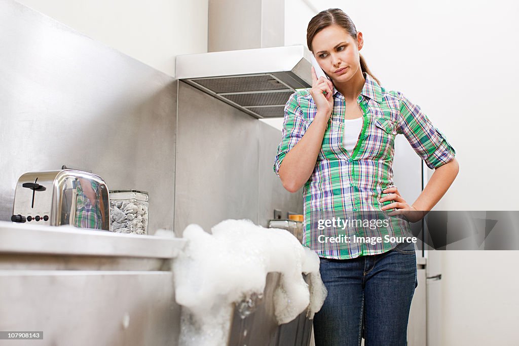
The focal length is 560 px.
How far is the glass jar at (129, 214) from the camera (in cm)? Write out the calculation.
Edge pixels: (129, 189), (129, 233)
Real span ≈ 12.5 cm
Span in the image = 233 - 189 = 44 px
Distance = focal length · real span / span in the image = 560 · 12.5 / 44 = 159.1 cm
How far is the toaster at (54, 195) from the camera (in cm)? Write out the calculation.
Edge pixels: (14, 193), (109, 201)
Real span ≈ 21.0 cm
Span in the image = √((109 - 14)² + (201 - 193)²) = 95 px
Distance = focal length · real span / span in the image = 560 · 21.0 / 95 = 123.8 cm
